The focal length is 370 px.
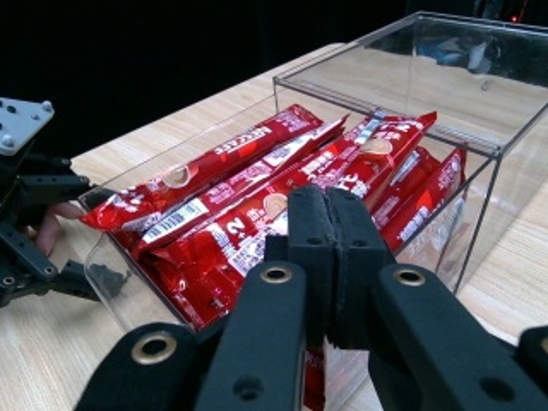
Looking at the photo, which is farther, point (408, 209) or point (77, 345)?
point (77, 345)

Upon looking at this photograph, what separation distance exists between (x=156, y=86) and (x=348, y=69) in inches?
39.53

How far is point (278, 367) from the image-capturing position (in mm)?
51

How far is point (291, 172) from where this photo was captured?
0.183 m

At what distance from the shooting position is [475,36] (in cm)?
31.4

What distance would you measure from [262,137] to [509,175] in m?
0.135

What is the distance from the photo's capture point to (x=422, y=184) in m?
0.180

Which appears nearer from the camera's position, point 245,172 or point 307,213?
point 307,213

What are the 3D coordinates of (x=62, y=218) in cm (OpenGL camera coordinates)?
(-19.1, -1.2, -34.3)

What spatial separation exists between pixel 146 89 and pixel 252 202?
112.6 cm

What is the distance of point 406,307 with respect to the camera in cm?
6.2

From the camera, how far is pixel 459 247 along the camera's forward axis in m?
0.210

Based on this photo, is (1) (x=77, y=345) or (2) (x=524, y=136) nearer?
(2) (x=524, y=136)

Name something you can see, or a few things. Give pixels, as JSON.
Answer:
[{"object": "clear box", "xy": [528, 129]}]

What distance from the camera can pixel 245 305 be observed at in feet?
0.210

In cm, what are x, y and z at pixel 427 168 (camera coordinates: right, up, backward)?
(7.9, 1.9, -18.9)

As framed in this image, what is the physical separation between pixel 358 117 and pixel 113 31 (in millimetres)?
1039

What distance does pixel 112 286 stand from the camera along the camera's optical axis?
162 mm
